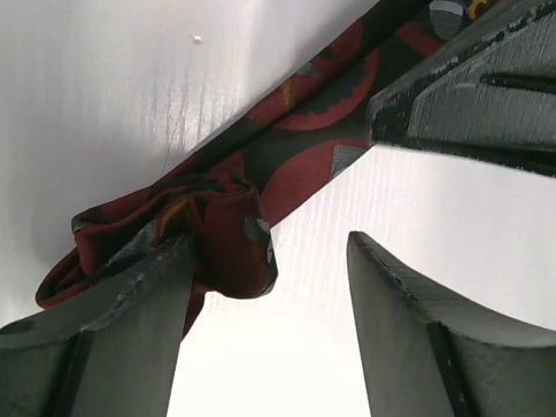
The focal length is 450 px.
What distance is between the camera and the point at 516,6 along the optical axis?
0.117 m

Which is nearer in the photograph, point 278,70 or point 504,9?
point 504,9

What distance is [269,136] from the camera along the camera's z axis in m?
0.169

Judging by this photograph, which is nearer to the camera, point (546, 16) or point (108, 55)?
point (546, 16)

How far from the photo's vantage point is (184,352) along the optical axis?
18.1cm

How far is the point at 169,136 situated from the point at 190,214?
3.2 centimetres

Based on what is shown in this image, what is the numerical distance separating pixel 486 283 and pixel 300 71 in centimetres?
19.6

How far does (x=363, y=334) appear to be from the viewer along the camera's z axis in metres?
0.125

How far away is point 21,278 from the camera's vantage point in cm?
14.1

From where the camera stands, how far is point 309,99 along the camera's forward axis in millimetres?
175

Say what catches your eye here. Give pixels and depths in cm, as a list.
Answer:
- dark maroon patterned fabric necktie (291, 137): 17.1 cm

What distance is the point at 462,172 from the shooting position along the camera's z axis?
9.63 inches

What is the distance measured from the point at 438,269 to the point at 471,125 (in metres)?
0.149

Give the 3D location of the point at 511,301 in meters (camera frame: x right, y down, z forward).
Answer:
(0.160, 0.063, 0.308)

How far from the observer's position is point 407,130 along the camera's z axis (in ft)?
0.410

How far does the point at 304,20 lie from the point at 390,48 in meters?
0.039

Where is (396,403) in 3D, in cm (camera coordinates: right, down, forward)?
(2.5, 4.1, 9.4)

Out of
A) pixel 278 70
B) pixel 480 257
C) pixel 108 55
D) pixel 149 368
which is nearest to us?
pixel 149 368
